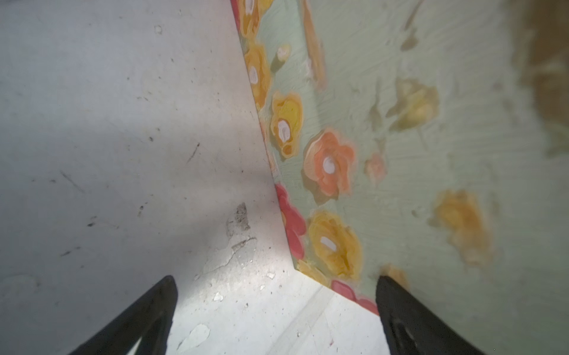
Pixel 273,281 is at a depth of 151 mm.
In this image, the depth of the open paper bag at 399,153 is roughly 73 mm.
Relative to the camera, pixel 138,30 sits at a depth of 108 mm.
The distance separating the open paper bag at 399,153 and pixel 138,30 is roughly 142 mm.
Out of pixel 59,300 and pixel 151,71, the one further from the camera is pixel 151,71.
